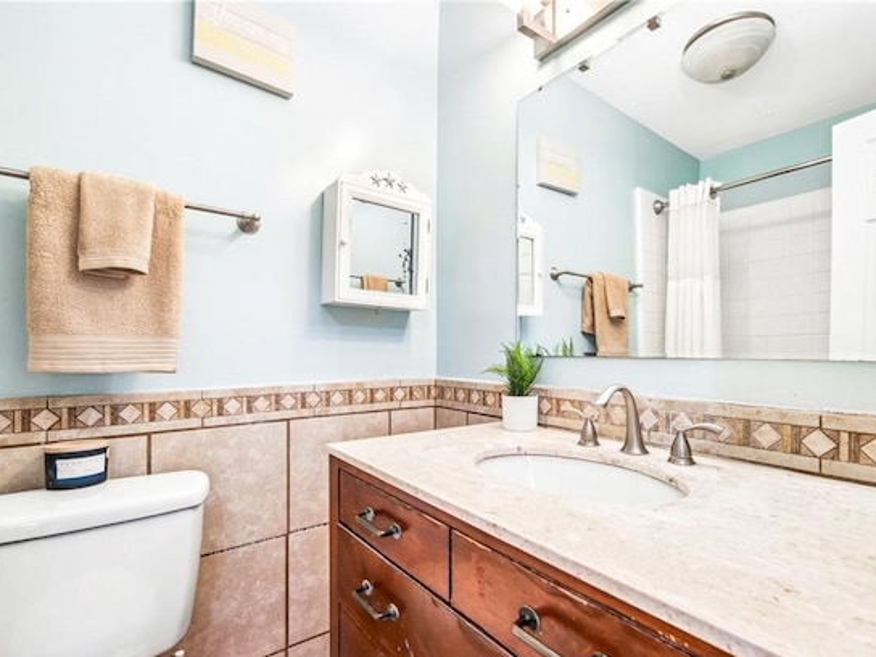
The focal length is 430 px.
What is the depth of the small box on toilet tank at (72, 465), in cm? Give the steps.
Edge pixels: (43, 464), (108, 464)
True size: about 13.4 cm
Size in pixels = 108 - 43 = 65 px
Depth = focal length * true size / size in pixels = 430 * 13.4 / 65 = 88.6 cm
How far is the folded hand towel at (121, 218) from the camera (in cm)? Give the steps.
Edge pixels: (114, 176), (114, 277)
True size: about 20.9 cm
Size in pixels = 277 - 176 = 101 px
Depth = focal length * true size / size in pixels = 430 * 20.9 / 101 = 89.0 cm
